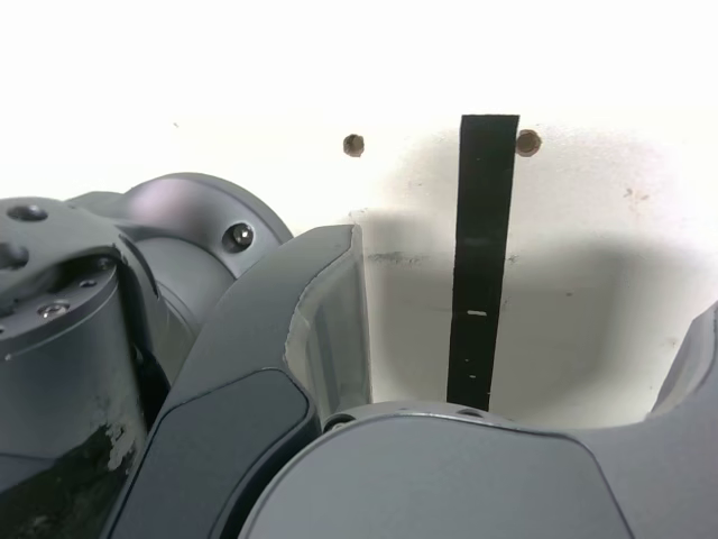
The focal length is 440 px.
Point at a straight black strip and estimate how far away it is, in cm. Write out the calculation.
Pixel: (487, 146)
Opposite edges: (454, 258), (502, 263)
Size in the image = sqrt((502 - 454)**2 + (263 - 258)**2) = 48 px
Real size ~ 1.9 cm
Distance from the camera = focal length * real size / size in the image = 440 * 1.9 / 48 = 17.4 cm
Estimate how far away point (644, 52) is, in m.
0.137
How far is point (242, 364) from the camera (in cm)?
7.8
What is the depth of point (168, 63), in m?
0.173
